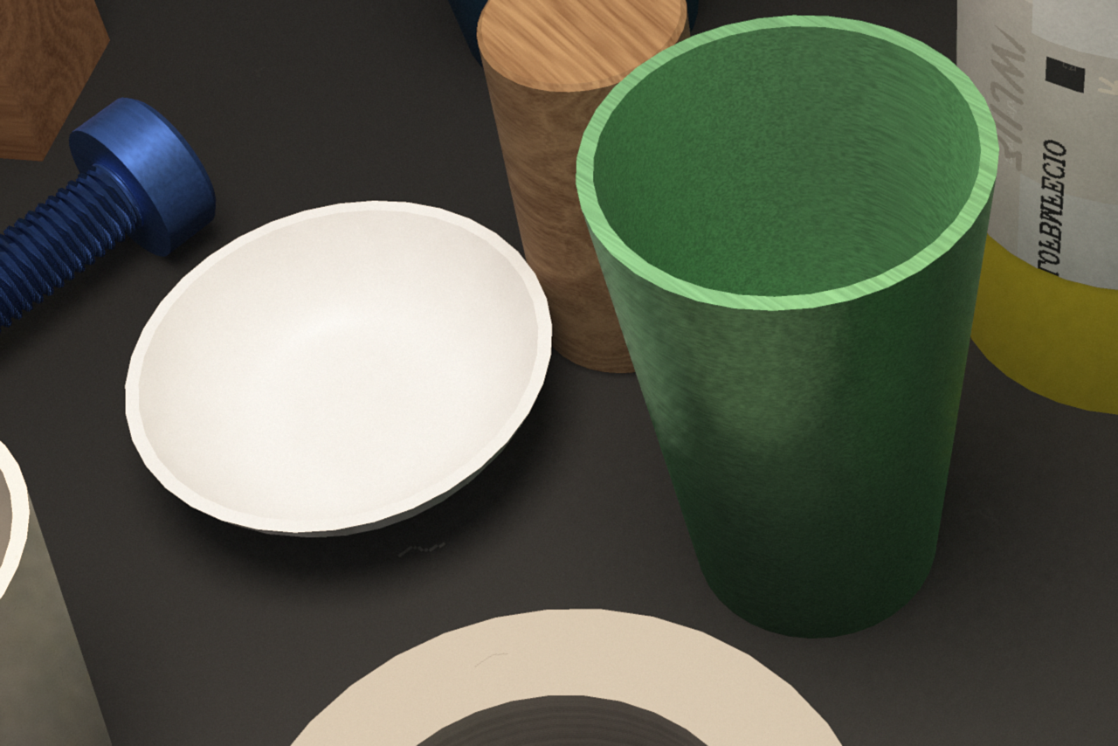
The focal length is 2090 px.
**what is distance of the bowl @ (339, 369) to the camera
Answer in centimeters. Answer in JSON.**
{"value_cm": 49.0}

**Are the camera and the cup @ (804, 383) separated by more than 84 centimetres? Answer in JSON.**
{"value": false}

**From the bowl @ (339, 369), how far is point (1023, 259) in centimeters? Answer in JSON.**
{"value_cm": 16.0}

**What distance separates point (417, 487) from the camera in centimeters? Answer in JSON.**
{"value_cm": 46.2}

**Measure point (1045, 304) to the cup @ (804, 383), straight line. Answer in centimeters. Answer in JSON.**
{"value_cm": 10.6}

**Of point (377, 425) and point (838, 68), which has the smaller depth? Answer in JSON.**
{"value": "point (838, 68)"}

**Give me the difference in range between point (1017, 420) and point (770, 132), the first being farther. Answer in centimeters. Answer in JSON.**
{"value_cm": 6.0}

